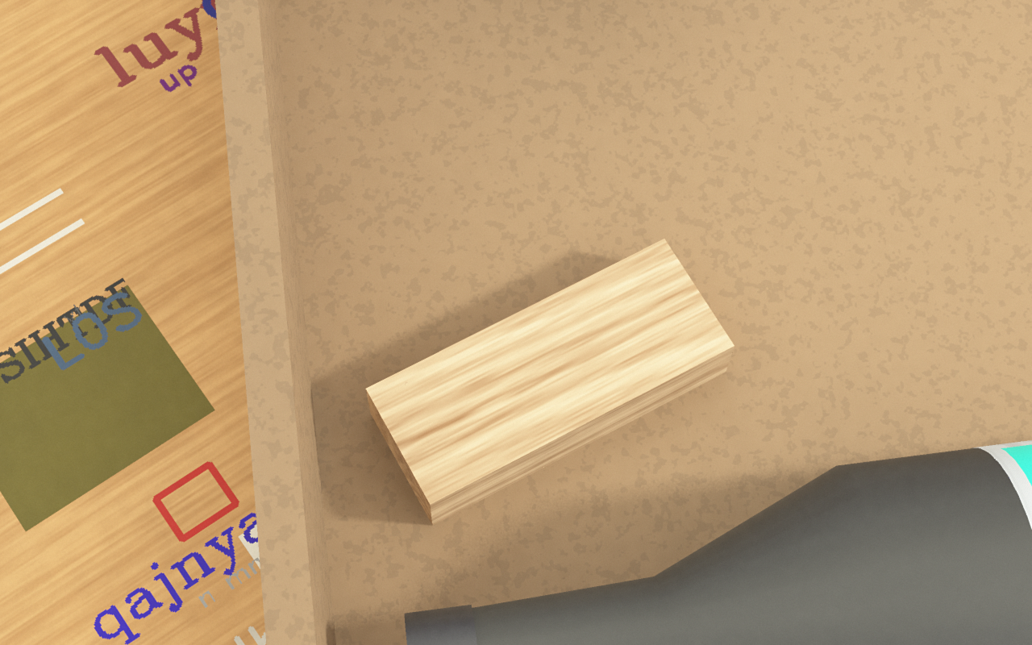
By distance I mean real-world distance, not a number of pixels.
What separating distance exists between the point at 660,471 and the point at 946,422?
0.085 m

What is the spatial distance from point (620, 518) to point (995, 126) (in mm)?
176

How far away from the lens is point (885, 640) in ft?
1.321

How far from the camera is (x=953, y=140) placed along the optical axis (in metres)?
0.538

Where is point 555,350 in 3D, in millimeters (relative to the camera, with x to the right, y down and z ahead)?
(11, 8, 487)

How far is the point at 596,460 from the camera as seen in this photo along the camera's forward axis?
19.49 inches

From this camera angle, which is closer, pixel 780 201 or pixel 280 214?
pixel 280 214

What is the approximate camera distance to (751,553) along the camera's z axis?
0.423 meters

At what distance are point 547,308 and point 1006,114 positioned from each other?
0.544 ft

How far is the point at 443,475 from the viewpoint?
472mm

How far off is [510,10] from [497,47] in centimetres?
1.5

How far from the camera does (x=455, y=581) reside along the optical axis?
0.480m

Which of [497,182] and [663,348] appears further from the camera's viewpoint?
[497,182]

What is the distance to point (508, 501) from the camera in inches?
19.29

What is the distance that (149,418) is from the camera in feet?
1.647

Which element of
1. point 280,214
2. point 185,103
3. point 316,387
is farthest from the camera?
point 185,103

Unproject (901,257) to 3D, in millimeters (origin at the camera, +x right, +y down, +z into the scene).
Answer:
(117, -20, 522)

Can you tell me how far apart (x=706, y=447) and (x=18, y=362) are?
8.04 inches

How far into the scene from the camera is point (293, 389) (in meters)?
0.426

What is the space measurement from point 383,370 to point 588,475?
6.8cm

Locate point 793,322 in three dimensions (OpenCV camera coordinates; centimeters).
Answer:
(8.3, 0.0, 51.3)

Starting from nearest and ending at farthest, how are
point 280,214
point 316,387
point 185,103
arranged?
point 280,214 → point 316,387 → point 185,103
